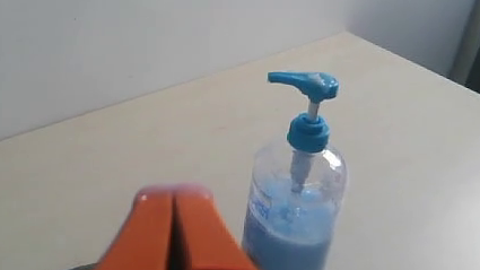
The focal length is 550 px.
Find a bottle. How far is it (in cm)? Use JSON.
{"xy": [300, 173], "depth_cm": 49.4}
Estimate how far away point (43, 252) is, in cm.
61.6
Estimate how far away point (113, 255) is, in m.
0.087
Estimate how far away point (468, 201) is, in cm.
72.4
